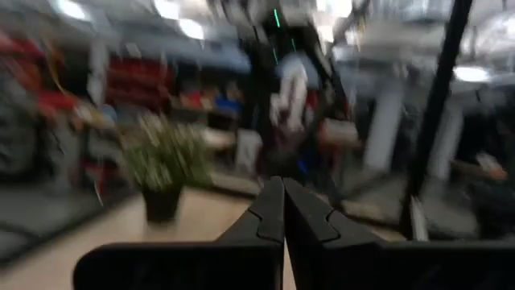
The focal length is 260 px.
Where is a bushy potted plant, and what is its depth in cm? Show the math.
Pixel: (166, 158)
Opposite edges: (133, 178), (207, 147)
Span in the image = √((207 - 133)² + (178 - 147)²) = 80 px
Real span ≈ 15.0 cm
Depth = focal length × real span / span in the image = 260 × 15.0 / 80 = 48.8 cm
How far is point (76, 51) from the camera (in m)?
3.875
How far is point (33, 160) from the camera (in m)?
2.803
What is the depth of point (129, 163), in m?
0.502
